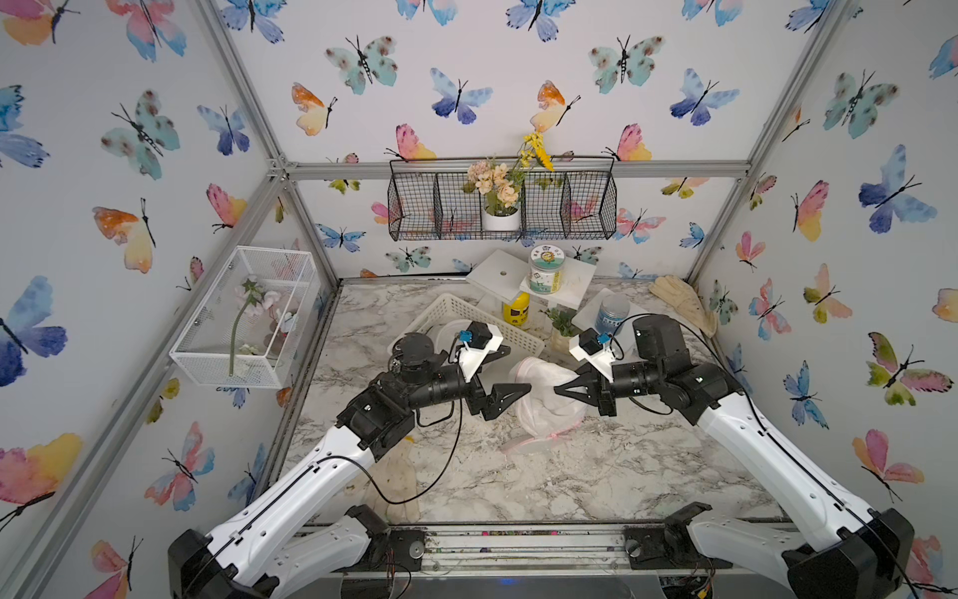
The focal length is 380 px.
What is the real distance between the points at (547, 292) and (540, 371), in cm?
26.4
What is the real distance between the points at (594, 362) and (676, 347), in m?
0.124
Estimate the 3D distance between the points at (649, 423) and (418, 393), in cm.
63.8
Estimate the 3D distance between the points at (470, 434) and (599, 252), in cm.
69.7
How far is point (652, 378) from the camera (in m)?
0.602
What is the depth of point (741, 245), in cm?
102.9
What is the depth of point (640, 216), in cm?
110.5
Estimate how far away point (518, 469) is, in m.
0.862
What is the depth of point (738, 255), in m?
1.043
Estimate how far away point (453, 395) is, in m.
0.576
